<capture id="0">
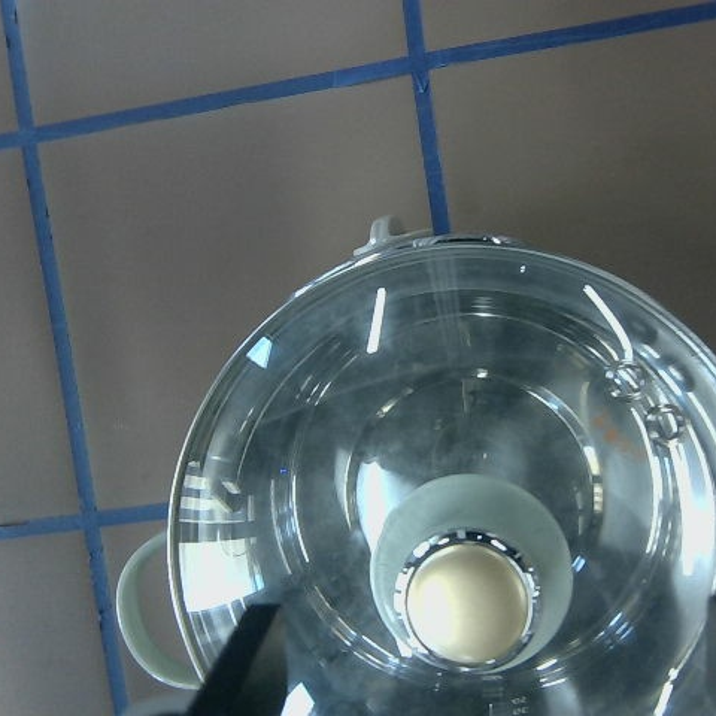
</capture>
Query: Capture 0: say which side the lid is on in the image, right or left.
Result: Right.
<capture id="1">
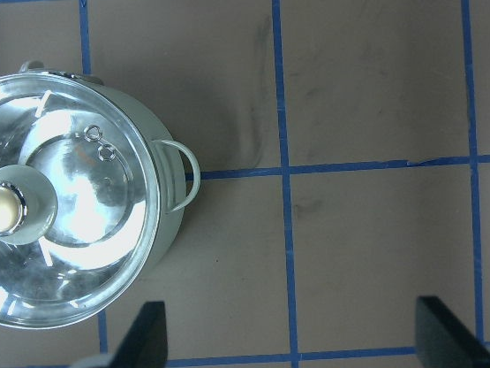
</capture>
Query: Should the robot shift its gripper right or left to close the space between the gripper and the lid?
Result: Left.
